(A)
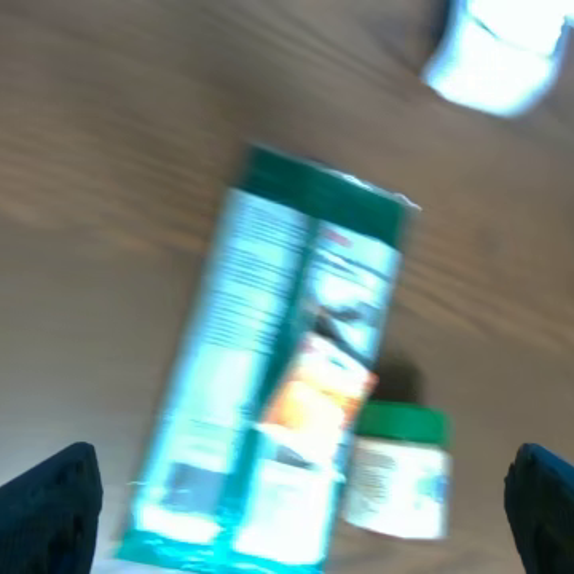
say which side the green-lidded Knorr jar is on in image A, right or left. right
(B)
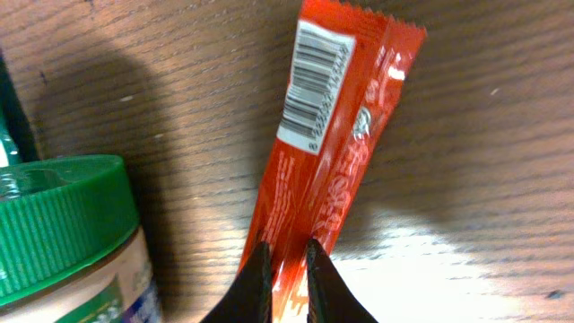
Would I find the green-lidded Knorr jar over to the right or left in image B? left
